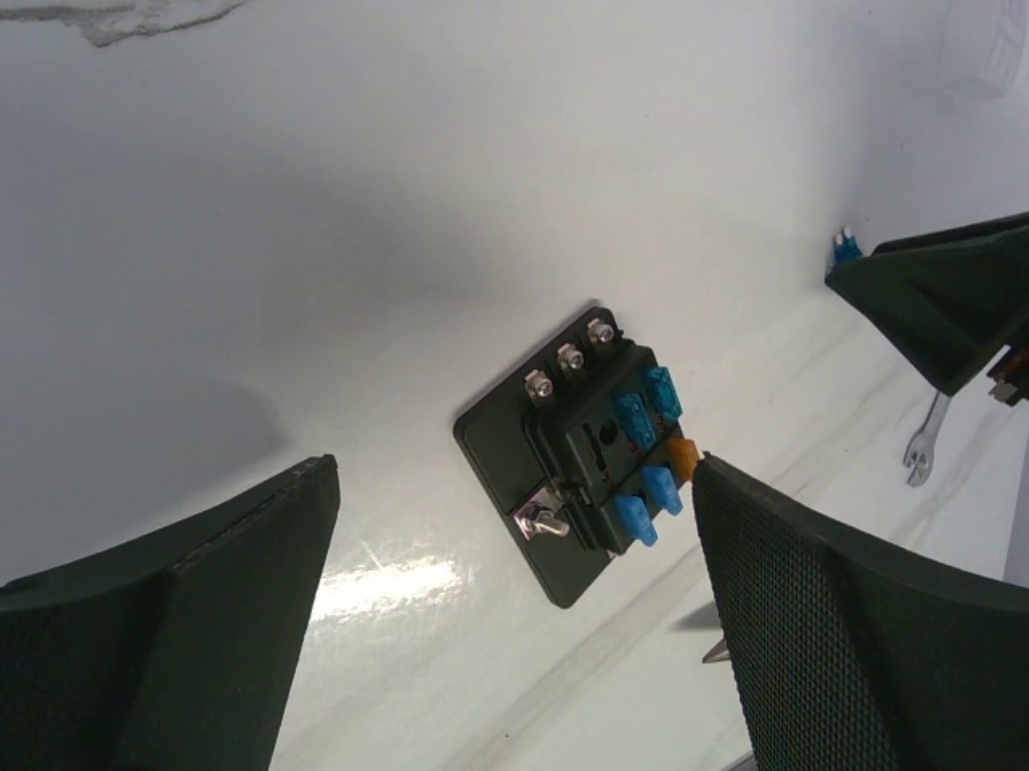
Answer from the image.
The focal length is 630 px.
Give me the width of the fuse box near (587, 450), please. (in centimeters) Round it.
7 cm
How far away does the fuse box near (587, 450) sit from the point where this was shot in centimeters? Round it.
19 cm
